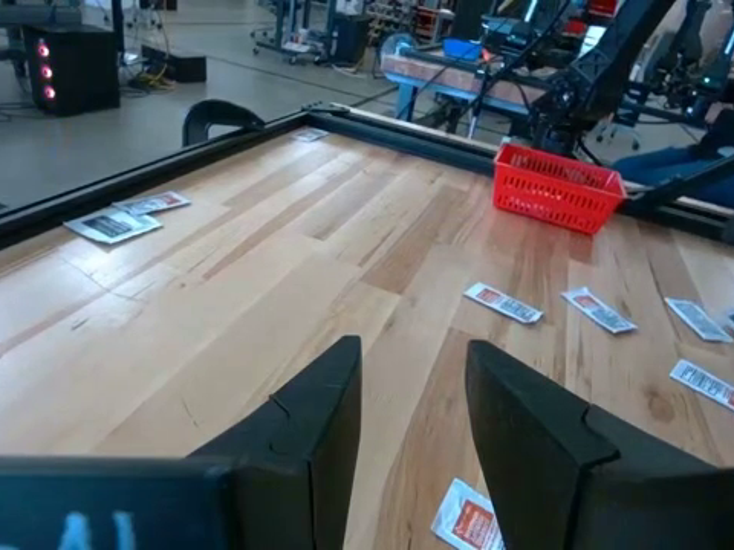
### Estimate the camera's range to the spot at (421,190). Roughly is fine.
About 0.62 metres.

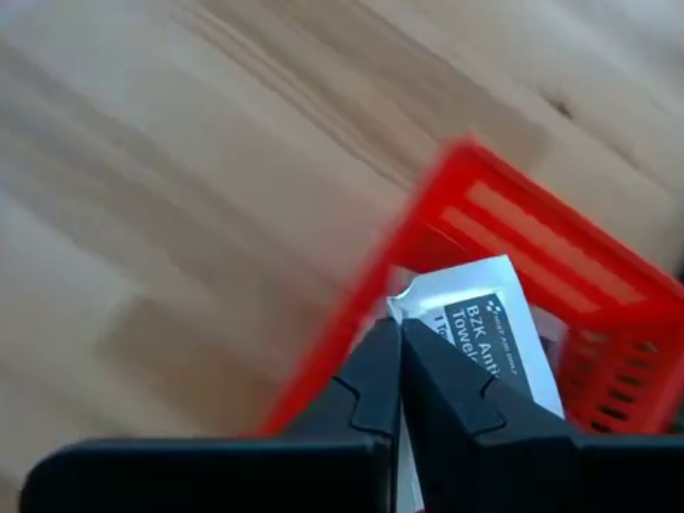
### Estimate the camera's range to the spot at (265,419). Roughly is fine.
About 0.21 metres.

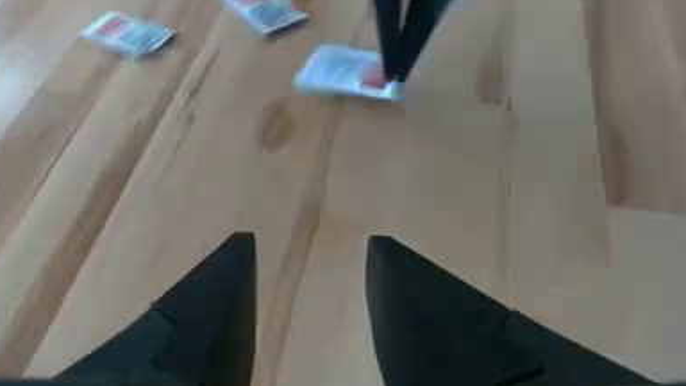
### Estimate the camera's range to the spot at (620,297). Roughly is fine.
About 0.25 metres.

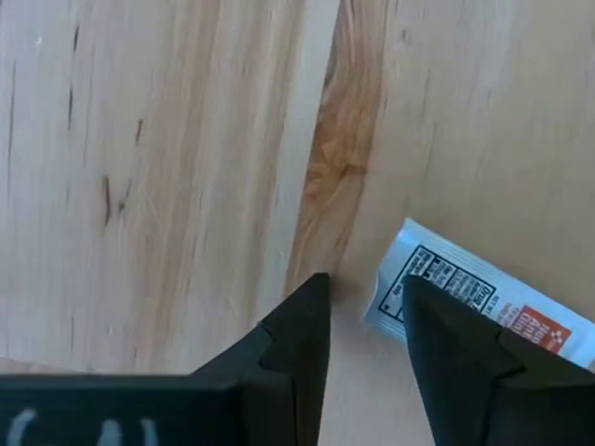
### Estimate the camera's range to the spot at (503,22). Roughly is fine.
About 0.09 metres.

